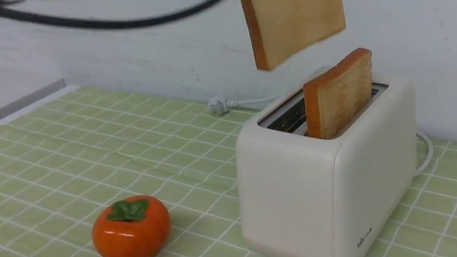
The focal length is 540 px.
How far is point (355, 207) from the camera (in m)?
0.53
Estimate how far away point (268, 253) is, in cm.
59.4
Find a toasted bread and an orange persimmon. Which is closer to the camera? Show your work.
Toasted bread: pixel (292, 7), depth: about 52.7 cm
Orange persimmon: pixel (130, 226), depth: about 60.7 cm
Comparison: 52.7 < 60.7
Answer: toasted bread
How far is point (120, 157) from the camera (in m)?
0.89
